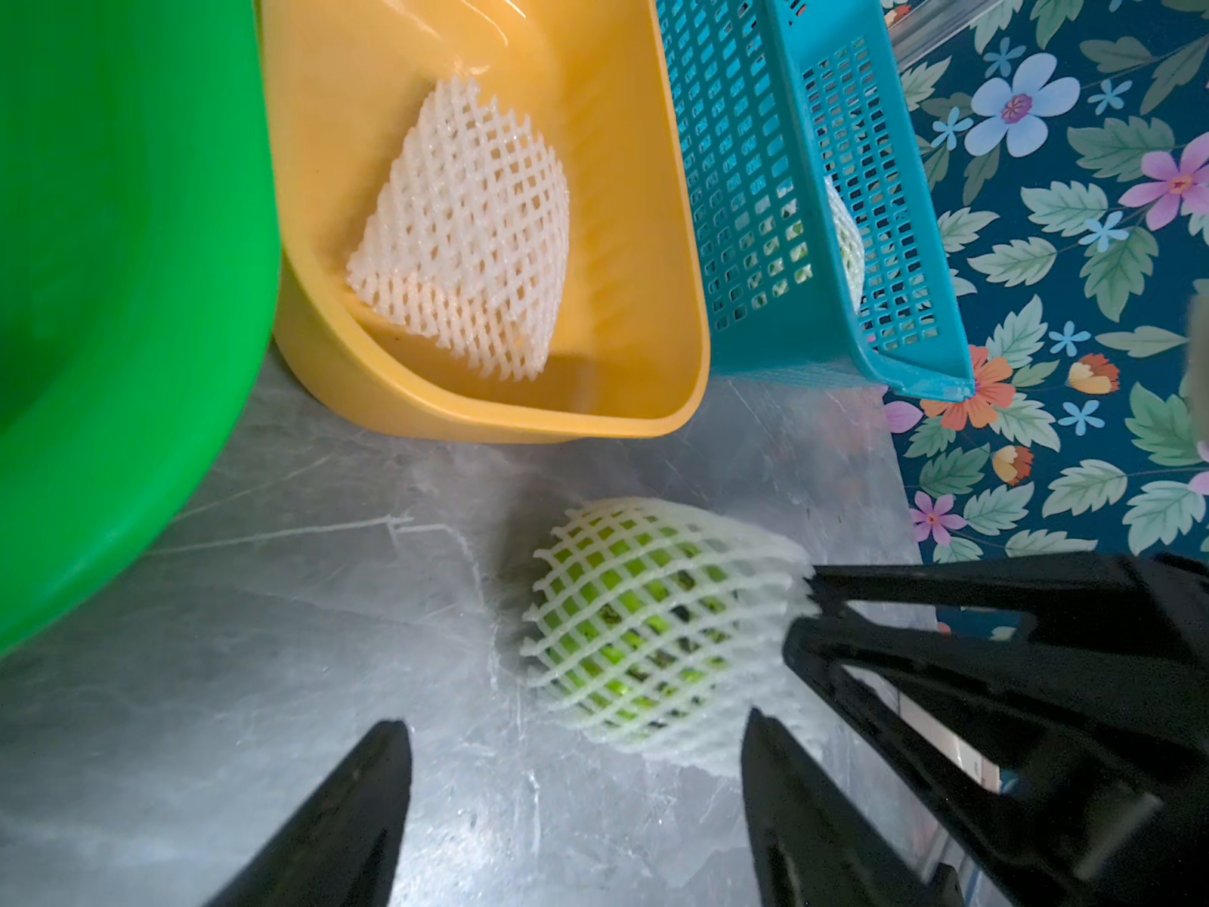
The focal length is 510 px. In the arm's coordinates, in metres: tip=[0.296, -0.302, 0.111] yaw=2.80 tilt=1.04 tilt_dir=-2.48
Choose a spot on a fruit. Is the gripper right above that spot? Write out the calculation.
Fruit: pixel (660, 620)
Where the gripper would land: (384, 707)
Error right in the picture ≈ 0.062 m
Error up in the picture ≈ 0.024 m
Picture right, in the arm's axes = (cos(yaw), sin(yaw)) = (cos(2.80), sin(2.80)) = (-0.942, 0.335)
Picture up, in the arm's axes = (-sin(yaw), cos(yaw)) = (-0.335, -0.942)
Move = error right · picture right + error up · picture up = 0.062 · (-0.942, 0.335) + 0.024 · (-0.335, -0.942) = (-0.066, -0.002) m
New position = tip + move = (0.296, -0.302) + (-0.066, -0.002) = (0.230, -0.304) m
Distance to move = √((-0.066)² + (-0.002)²) = 0.066 m
Lined up (within 0.02 m)? 0.066 ≥ 0.02, so no
